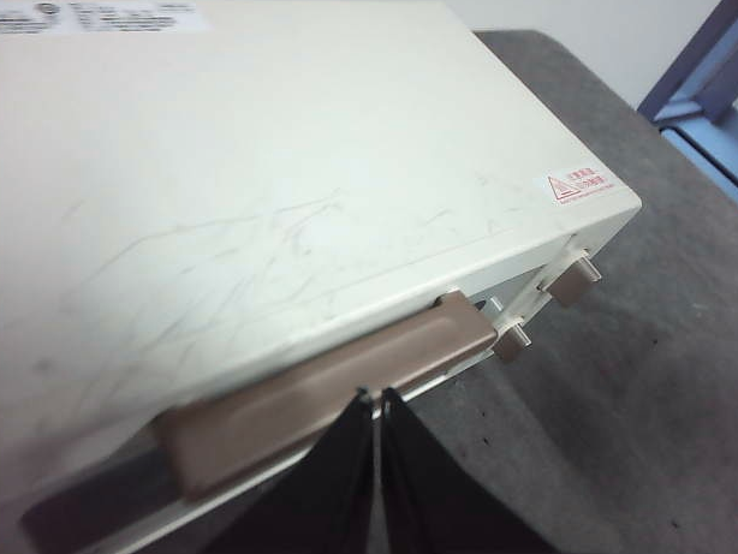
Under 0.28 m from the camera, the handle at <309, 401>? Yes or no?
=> yes
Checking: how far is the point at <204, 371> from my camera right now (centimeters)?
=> approx. 16.7 cm
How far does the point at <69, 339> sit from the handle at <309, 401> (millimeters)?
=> approx. 76 mm
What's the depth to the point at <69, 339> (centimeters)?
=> approx. 16.1 cm
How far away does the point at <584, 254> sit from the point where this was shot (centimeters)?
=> approx. 32.0 cm
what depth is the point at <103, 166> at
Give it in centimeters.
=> approx. 20.6 cm
